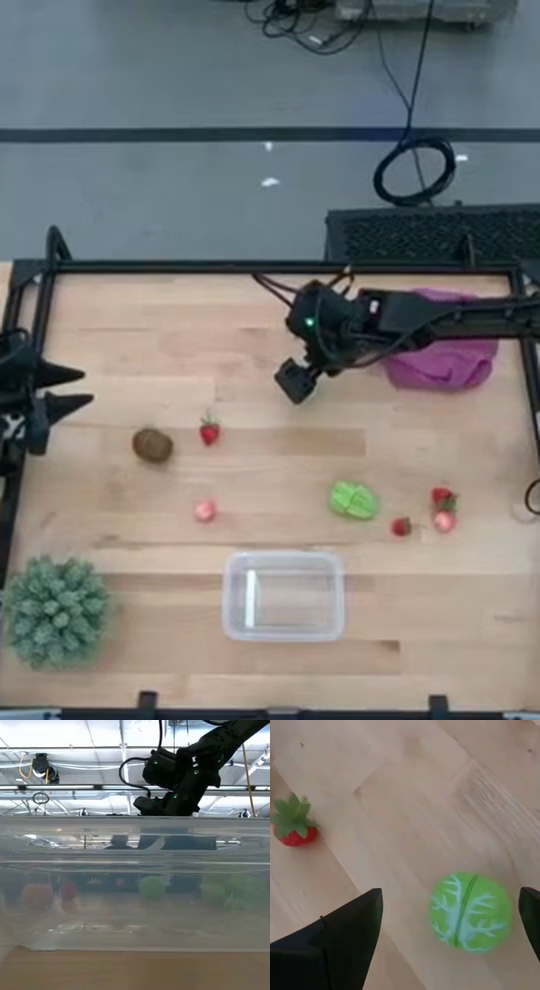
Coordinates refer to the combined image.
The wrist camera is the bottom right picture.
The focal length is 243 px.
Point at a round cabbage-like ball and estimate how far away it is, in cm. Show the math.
Pixel: (471, 910)
Endpoints: (430, 900), (511, 923)
Size in pixels = √((511 - 430)² + (923 - 900)²) = 84 px
Actual size ≈ 4.9 cm
Distance from the camera = focal length · actual size / size in pixels = 243 · 4.9 / 84 = 14.2 cm
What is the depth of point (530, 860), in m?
0.168
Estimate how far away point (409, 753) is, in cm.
20.4
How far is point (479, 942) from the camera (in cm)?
13.8
